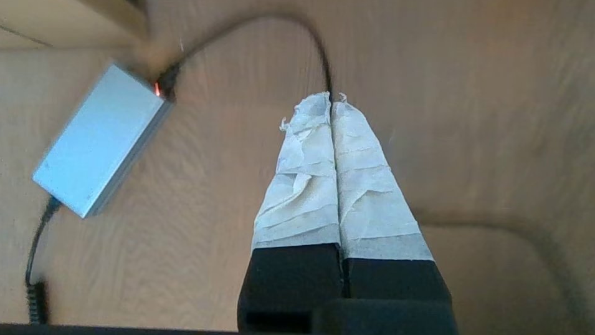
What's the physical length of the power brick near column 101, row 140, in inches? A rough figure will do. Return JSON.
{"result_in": 9}
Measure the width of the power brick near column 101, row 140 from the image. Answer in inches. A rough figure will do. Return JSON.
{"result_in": 4}
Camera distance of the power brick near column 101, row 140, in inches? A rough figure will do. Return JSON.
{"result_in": 23}
